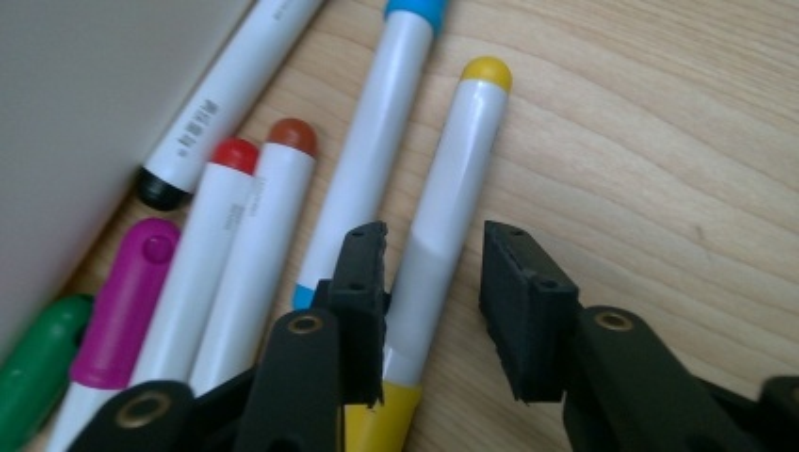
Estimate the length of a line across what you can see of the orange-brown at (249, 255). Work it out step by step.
Real size ≈ 1.4 cm
Endpoints: (231, 250), (281, 266)
Apparent size = √((281 − 231)² + (266 − 250)²) = 52 px
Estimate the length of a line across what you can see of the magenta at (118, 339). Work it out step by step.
Real size ≈ 1.5 cm
Endpoints: (86, 328), (139, 347)
Apparent size = √((139 − 86)² + (347 − 328)²) = 56 px
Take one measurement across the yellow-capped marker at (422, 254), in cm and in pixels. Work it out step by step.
Real size ≈ 1.4 cm
Endpoints: (405, 248), (455, 265)
Apparent size = √((455 − 405)² + (265 − 248)²) = 53 px
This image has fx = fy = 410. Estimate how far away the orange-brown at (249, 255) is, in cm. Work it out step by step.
Depth = focal length × real size / apparent size = 410 × 1.4 / 52 = 11.0 cm
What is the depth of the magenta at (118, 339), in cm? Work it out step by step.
Depth = focal length × real size / apparent size = 410 × 1.5 / 56 = 11.0 cm
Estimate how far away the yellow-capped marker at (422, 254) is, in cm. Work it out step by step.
Depth = focal length × real size / apparent size = 410 × 1.4 / 53 = 10.8 cm
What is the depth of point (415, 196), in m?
0.12
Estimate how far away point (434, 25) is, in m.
0.12
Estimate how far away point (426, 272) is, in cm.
10.6
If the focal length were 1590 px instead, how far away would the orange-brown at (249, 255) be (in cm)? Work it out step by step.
Depth = focal length × real size / apparent size = 1590 × 1.4 / 52 = 42.8 cm
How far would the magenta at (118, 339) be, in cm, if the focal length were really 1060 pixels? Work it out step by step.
Depth = focal length × real size / apparent size = 1060 × 1.5 / 56 = 28.4 cm
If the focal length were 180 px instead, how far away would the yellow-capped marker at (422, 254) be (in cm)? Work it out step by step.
Depth = focal length × real size / apparent size = 180 × 1.4 / 53 = 4.8 cm
